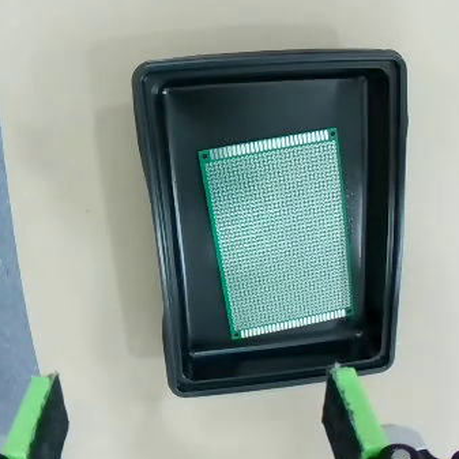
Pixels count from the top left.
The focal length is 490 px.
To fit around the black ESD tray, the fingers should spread five inches.
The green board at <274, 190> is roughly three inches across.
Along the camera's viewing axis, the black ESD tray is ten inches out.
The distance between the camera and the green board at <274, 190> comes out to eleven inches.
